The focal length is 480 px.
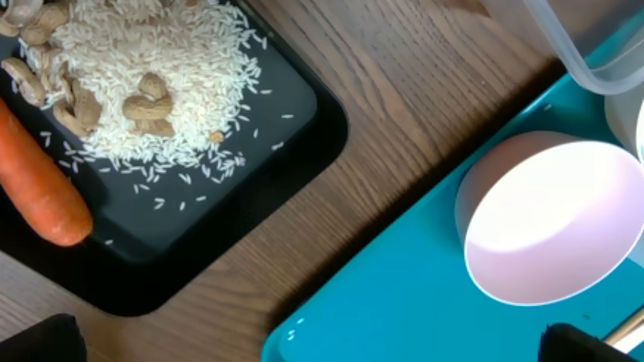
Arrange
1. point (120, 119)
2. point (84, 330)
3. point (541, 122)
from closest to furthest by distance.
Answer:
point (120, 119) → point (541, 122) → point (84, 330)

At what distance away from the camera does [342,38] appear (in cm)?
26.7

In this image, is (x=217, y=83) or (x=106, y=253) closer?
(x=217, y=83)

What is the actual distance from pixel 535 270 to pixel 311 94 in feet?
0.66

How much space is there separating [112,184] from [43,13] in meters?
0.10

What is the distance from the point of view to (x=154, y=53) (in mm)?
241

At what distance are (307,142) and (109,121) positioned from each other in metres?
0.11

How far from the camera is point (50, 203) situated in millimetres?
258

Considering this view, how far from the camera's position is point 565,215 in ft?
1.12

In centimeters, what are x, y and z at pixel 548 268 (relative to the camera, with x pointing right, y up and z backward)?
(15.9, -6.1, -33.8)

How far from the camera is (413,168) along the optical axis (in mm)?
317

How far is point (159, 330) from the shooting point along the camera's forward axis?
0.35m

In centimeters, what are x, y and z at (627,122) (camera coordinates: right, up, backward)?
(18.1, 3.5, -28.4)

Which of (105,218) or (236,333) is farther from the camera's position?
(236,333)

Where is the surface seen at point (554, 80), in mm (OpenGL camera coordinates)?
(147, 64, -302)

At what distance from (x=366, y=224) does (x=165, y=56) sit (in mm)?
171

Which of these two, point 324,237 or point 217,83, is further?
point 324,237

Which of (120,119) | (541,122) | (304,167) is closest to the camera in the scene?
(120,119)

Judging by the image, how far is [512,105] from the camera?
30.6 centimetres

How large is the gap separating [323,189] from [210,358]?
0.557ft

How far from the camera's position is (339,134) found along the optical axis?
279 mm

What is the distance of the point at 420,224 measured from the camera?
13.32 inches

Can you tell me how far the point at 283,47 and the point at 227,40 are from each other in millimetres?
31
